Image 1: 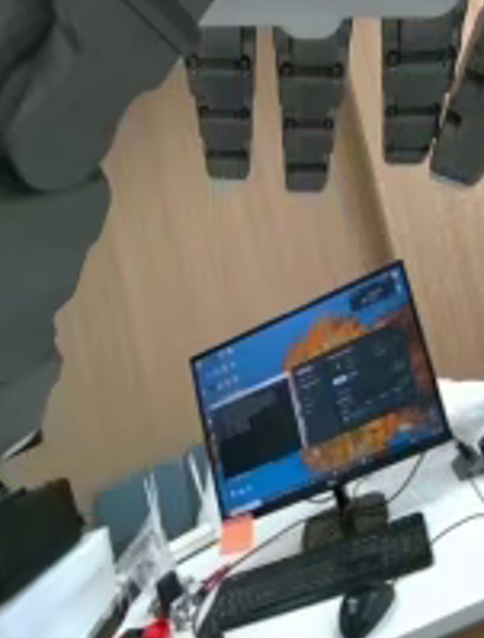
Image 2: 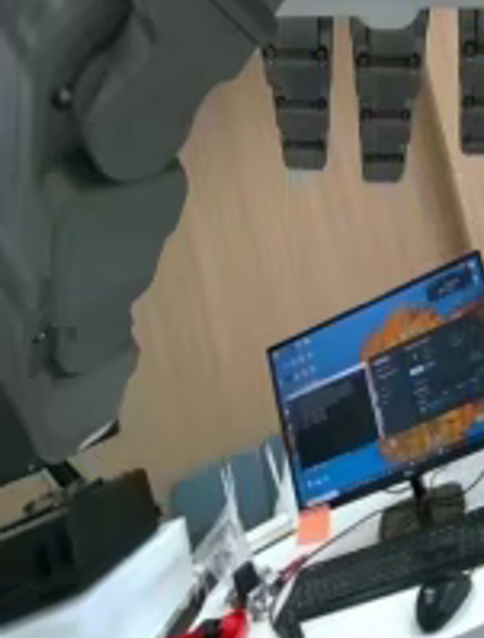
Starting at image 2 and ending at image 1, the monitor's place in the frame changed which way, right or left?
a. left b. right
a
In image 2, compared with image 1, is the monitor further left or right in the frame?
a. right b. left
a
